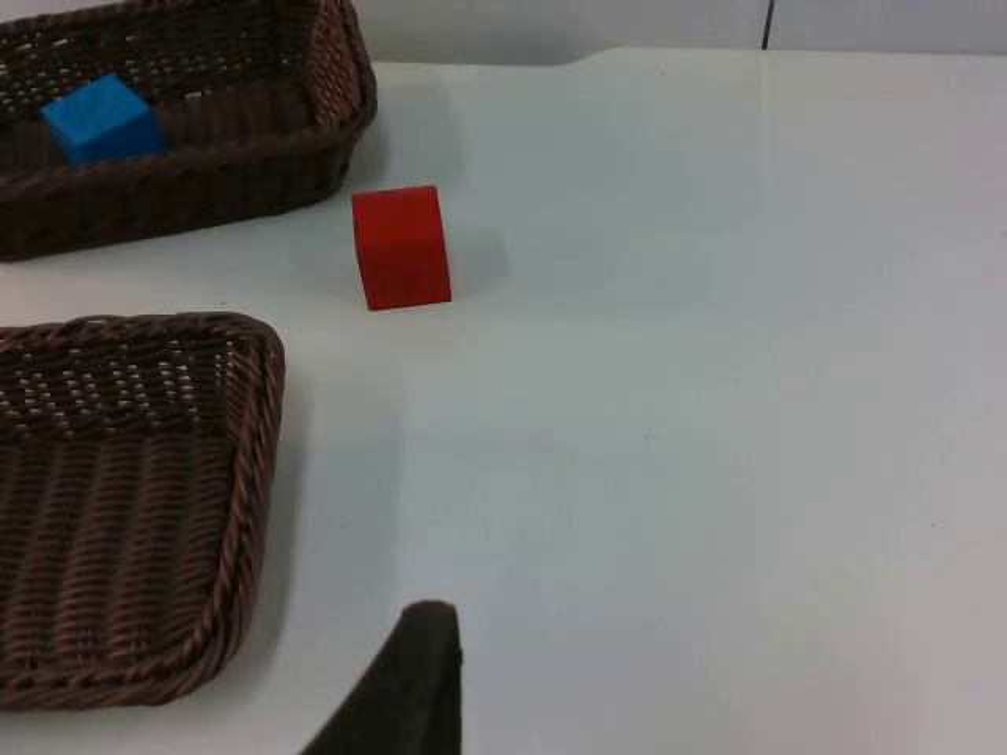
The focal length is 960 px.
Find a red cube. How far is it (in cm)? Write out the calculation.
Pixel: (402, 246)
Endpoints: (394, 188), (408, 307)
Span in pixels = √((408 - 394)² + (307 - 188)²) = 120 px
Physical span ≈ 6.8 cm
Depth = focal length · physical span / span in pixels = 960 · 6.8 / 120 = 54.4 cm
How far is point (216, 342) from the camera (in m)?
0.47
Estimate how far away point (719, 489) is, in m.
0.47
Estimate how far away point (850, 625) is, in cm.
41.6
